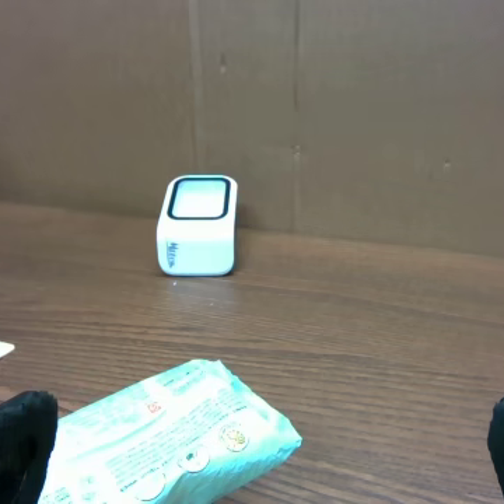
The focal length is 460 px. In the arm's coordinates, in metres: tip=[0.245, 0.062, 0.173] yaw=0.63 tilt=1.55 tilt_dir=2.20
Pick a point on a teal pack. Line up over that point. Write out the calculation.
Teal pack: at (167, 434)
Where the gripper would land: below the image
Offset right in the image ~ -0.045 m
Offset up in the image ~ 0.067 m
Image right, in the arm's axes = (cos(yaw), sin(yaw)) = (cos(0.63), sin(0.63)) = (0.808, 0.589)
Image up, in the arm's axes = (-sin(yaw), cos(yaw)) = (-0.589, 0.808)
Move = offset right * image right + offset up * image up = -0.045 * (0.808, 0.589) + 0.067 * (-0.589, 0.808) = (-0.076, 0.028) m
New position = tip + move = (0.245, 0.062) + (-0.076, 0.028) = (0.169, 0.090) m
Distance to move = sqrt((-0.076)**2 + 0.028**2) = 0.081 m
Lined up already (within 0.02 m)? 0.081 >= 0.02, so no
